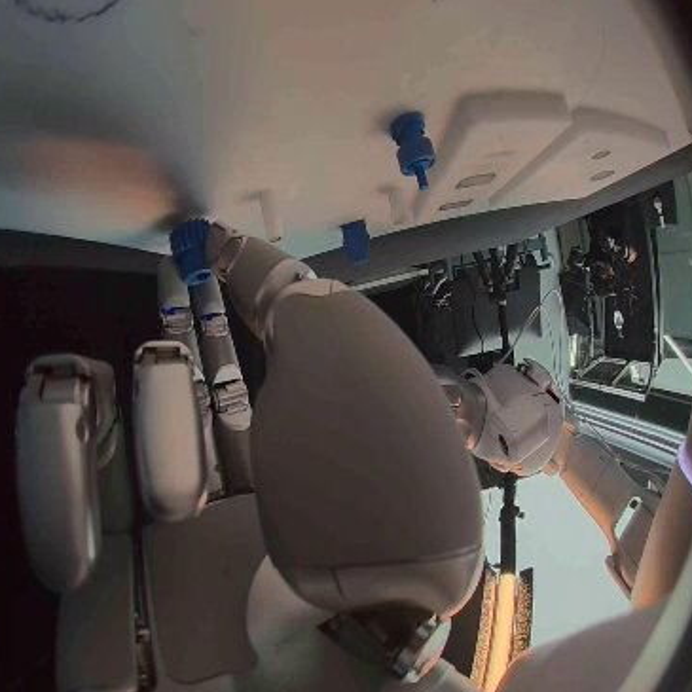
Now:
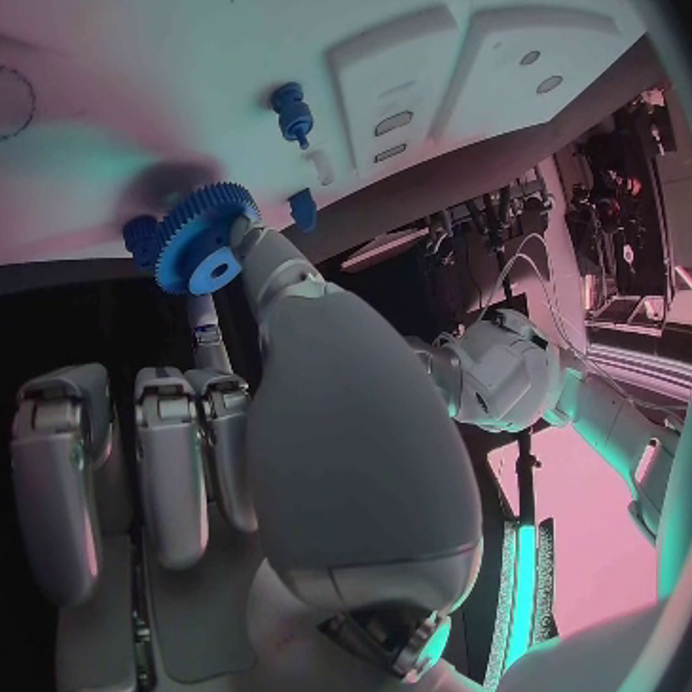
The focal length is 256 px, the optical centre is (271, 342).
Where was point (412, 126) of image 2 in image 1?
[488, 186]
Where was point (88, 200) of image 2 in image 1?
[146, 170]
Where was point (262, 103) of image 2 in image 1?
[381, 125]
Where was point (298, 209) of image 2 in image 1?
[351, 239]
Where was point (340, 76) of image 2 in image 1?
[468, 129]
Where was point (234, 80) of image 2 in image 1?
[378, 88]
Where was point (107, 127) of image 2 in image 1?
[217, 76]
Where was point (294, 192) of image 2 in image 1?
[349, 221]
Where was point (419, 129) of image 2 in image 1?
[490, 191]
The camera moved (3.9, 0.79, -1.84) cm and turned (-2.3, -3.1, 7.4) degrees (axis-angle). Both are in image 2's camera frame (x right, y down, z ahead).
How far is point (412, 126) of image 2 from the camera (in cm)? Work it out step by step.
Match in image 1: (488, 186)
Lens distortion: too large to triangulate
Depth by eye: about 11.7 cm
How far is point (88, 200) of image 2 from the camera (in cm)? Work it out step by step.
Match in image 1: (146, 170)
Lens distortion: too large to triangulate
Depth by eye: about 9.1 cm
